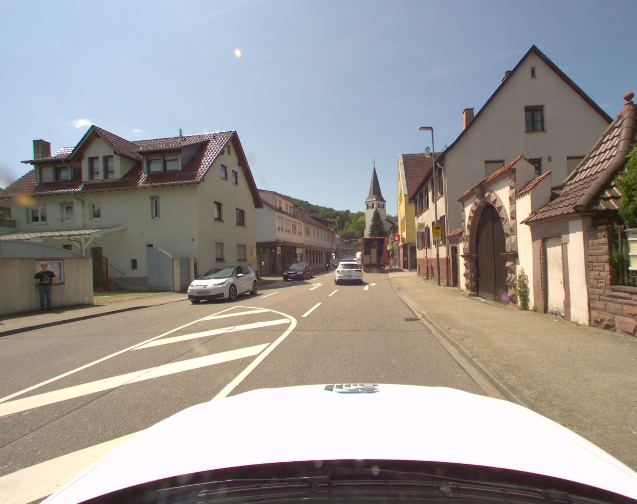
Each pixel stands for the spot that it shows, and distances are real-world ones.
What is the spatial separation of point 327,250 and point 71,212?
1506 inches

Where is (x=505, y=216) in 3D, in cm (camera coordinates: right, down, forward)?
(567, -105, 955)

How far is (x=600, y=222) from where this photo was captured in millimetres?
5887

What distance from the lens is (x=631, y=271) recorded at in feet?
16.6

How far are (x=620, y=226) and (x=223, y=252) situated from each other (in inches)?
924

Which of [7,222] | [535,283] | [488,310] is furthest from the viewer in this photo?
[7,222]

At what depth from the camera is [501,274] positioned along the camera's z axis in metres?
10.7

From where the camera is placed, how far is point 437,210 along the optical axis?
18590mm

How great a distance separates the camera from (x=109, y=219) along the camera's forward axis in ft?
77.9

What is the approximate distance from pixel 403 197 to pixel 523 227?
93.5 feet

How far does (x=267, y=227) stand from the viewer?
118ft

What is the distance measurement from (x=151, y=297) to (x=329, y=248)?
45506mm

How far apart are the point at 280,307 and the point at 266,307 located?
0.47 meters

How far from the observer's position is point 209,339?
6.73 metres

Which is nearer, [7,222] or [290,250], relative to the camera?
[7,222]

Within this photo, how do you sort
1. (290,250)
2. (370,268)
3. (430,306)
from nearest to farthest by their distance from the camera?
(430,306), (370,268), (290,250)

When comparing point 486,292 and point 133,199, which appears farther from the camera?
point 133,199

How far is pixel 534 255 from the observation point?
310 inches

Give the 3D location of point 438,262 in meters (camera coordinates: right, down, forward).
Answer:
(6.99, 0.61, 18.55)

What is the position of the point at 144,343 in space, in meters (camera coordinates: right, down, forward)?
(-3.35, 1.76, 6.71)

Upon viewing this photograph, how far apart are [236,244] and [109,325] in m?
18.2

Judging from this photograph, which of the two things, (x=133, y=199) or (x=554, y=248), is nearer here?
(x=554, y=248)

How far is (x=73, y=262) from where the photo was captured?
46.7ft
